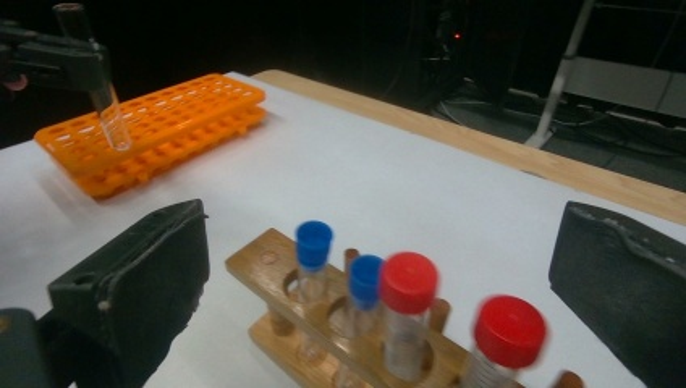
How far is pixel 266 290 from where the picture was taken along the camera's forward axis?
0.174 metres

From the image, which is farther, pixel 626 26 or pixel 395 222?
pixel 626 26

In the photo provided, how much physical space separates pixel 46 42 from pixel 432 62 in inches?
70.16

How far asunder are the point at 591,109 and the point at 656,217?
6.225 feet

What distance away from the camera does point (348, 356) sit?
14.7 cm

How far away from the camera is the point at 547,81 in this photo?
1.894 m

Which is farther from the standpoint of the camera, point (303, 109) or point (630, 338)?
point (303, 109)

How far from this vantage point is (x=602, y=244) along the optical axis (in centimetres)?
7.1

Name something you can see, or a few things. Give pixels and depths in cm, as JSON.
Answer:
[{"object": "orange rack", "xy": [162, 122], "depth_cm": 40.6}]

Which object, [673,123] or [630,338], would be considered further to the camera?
[673,123]

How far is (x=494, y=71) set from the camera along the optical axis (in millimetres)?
1697

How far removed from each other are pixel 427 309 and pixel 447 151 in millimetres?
337

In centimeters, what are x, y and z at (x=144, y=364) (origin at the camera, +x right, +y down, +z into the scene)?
(-3.6, 3.1, 6.4)

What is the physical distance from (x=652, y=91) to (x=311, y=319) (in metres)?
1.729

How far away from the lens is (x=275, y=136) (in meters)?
0.471

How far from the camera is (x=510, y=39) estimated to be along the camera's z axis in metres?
1.519

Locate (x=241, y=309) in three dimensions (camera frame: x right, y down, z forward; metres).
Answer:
(-0.075, 0.087, 0.263)

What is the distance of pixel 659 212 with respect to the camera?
1.190 ft
